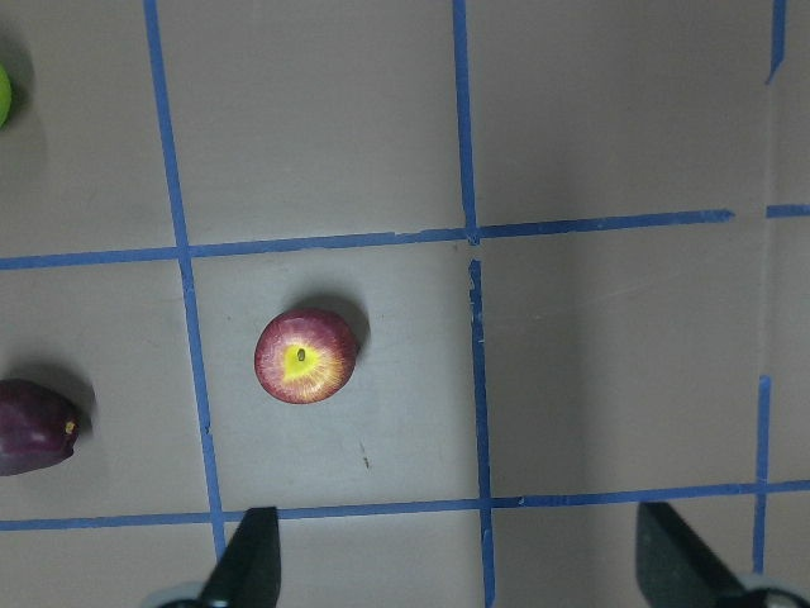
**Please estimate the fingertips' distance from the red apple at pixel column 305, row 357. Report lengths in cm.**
Measured at the fingertips, my distance to the red apple at pixel column 305, row 357 is 29.4 cm.

